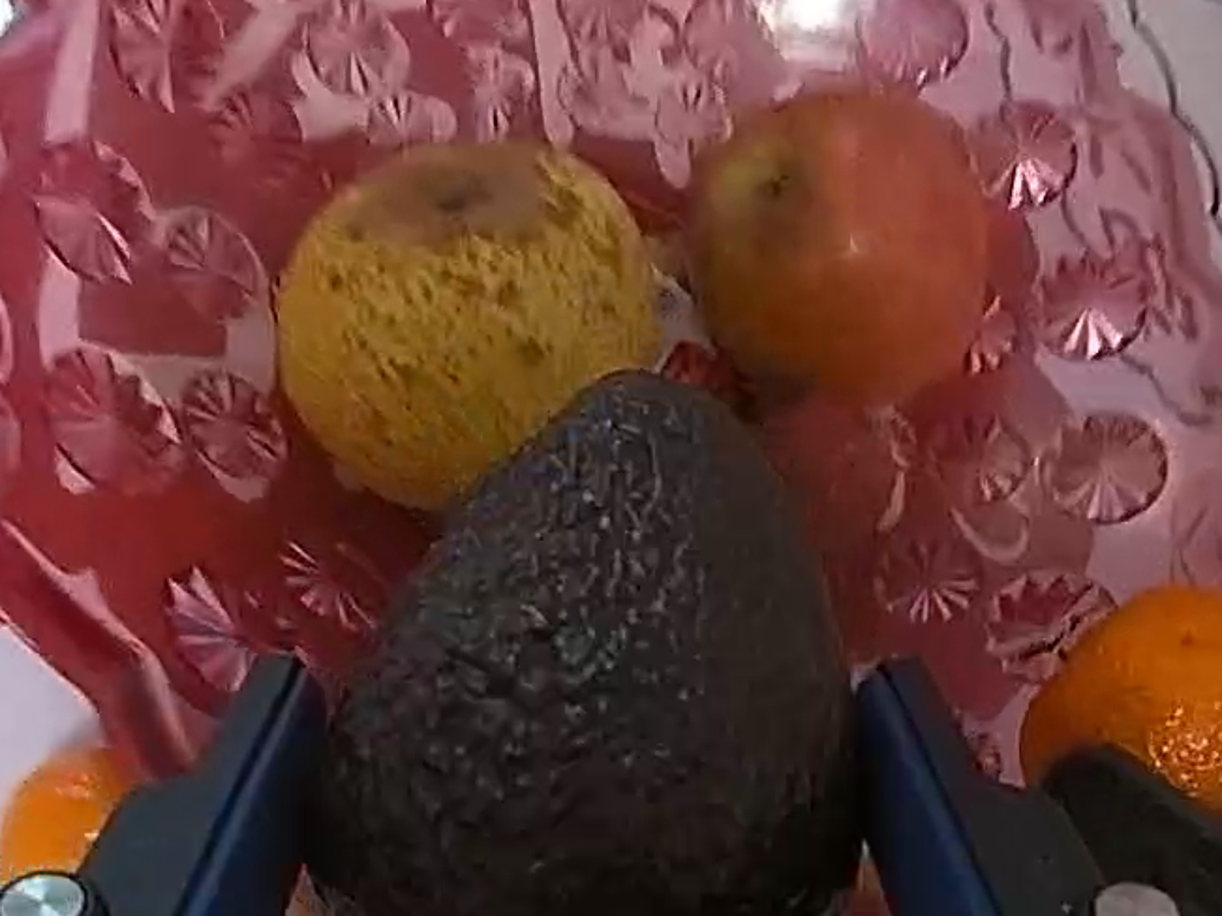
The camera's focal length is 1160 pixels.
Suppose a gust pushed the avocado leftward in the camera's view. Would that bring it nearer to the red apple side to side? No
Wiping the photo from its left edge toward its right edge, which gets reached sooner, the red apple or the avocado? The avocado
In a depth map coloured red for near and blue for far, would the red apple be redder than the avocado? No
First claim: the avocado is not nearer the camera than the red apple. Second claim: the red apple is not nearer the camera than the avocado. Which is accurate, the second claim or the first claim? The second claim
